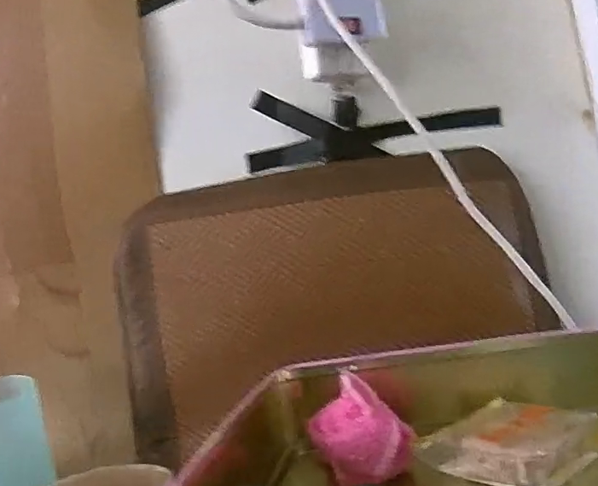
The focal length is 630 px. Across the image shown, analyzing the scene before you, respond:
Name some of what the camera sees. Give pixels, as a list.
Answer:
- clear sachet (519, 455)

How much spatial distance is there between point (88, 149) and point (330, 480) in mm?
347

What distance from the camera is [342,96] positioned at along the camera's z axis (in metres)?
0.550

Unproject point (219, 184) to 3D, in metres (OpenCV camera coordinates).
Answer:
(-0.068, -0.052, 0.545)

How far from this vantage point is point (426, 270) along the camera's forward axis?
0.524 meters

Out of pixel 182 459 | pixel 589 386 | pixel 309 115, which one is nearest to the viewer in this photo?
pixel 589 386

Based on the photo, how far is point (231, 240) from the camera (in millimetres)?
518

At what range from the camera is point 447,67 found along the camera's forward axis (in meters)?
0.565

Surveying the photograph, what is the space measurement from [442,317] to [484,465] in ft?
0.660

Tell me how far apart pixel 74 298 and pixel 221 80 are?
23.1cm

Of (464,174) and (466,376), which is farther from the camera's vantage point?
(464,174)

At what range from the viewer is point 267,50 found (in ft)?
1.807

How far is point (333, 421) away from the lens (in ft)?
1.228

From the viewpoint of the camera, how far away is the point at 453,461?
0.348 metres

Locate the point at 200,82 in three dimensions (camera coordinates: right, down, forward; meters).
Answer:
(-0.087, -0.144, 0.547)

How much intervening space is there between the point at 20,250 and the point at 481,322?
41.0 centimetres

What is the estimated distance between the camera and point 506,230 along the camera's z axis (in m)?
0.535

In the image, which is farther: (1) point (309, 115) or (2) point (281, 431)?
(1) point (309, 115)
